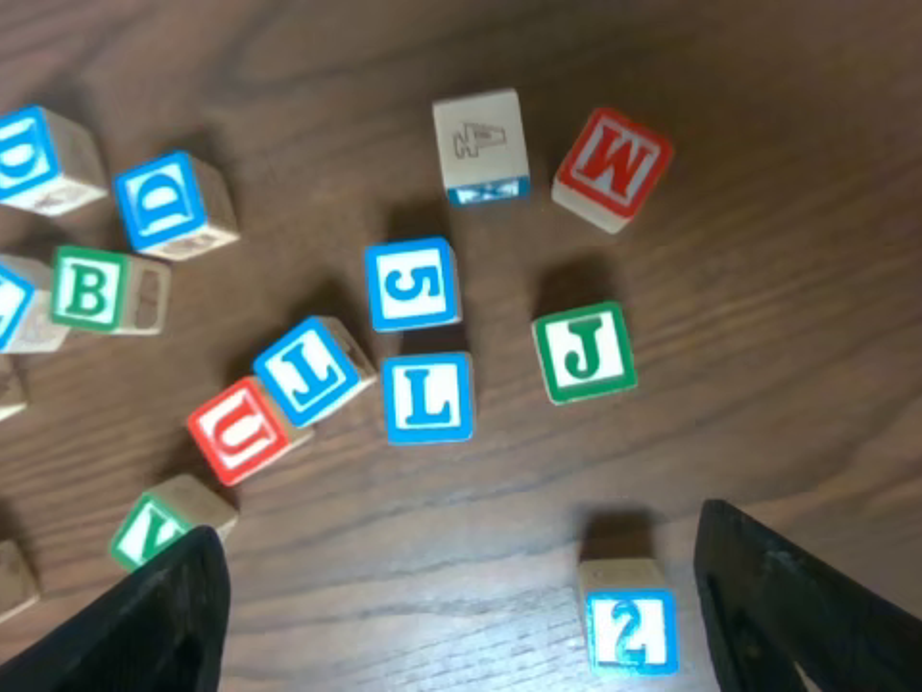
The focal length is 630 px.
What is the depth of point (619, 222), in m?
0.22
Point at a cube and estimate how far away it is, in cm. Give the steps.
Location: (481, 143)
Edges: (474, 96), (489, 200)
Apparent size = √((489 − 474)² + (200 − 96)²) = 105 px
Physical size ≈ 3.7 cm
Depth = focal length × physical size / apparent size = 630 × 3.7 / 105 = 22.2 cm
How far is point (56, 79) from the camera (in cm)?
26.8
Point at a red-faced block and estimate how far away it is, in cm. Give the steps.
Location: (246, 435)
Edges: (203, 454), (277, 408)
Apparent size = √((277 − 203)² + (454 − 408)²) = 87 px
Physical size ≈ 3.3 cm
Depth = focal length × physical size / apparent size = 630 × 3.3 / 87 = 23.9 cm
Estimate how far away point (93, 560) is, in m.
0.27
